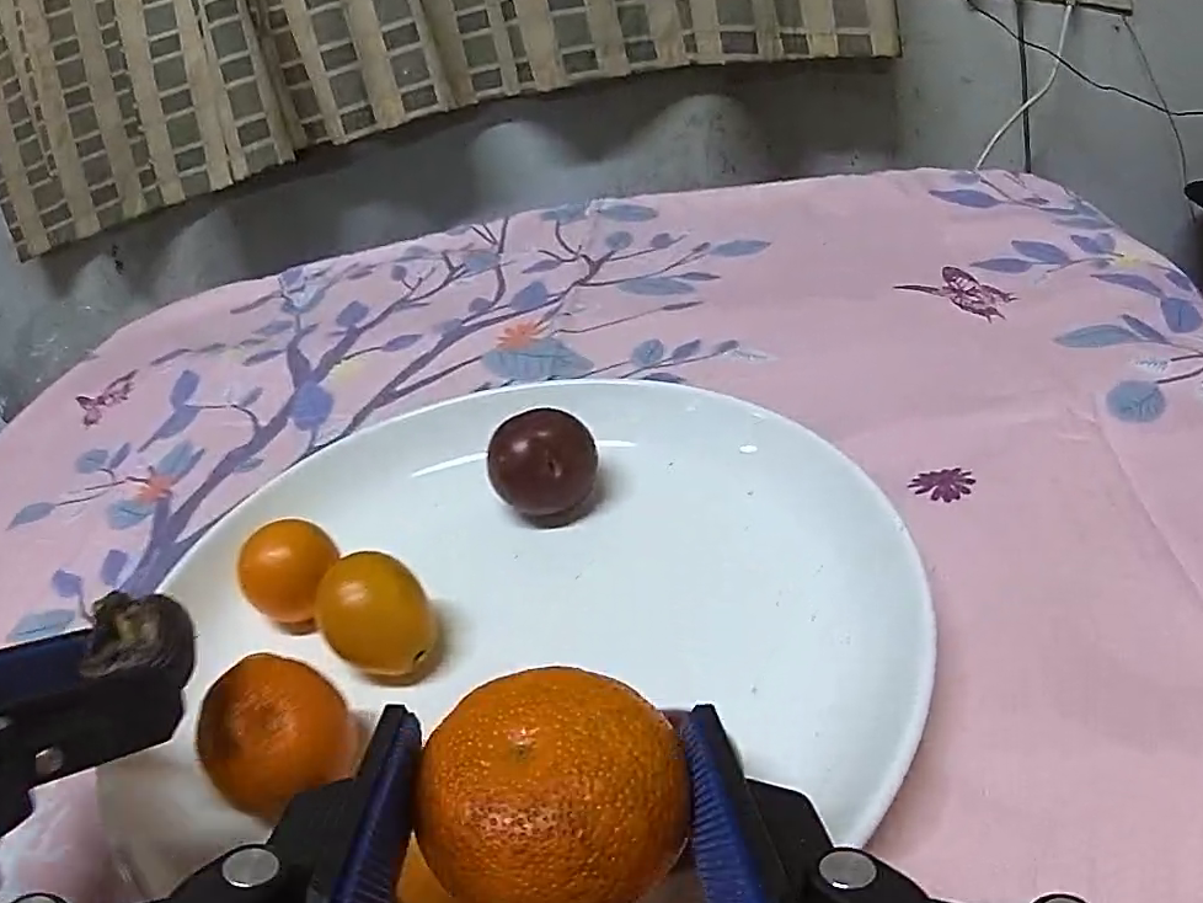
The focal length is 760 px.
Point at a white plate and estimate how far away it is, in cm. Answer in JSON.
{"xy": [742, 570], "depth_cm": 24.3}
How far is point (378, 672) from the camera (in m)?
0.23
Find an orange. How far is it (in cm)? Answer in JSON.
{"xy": [550, 781], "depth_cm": 10.4}
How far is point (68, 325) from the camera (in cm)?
109.4
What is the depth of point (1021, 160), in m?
0.83
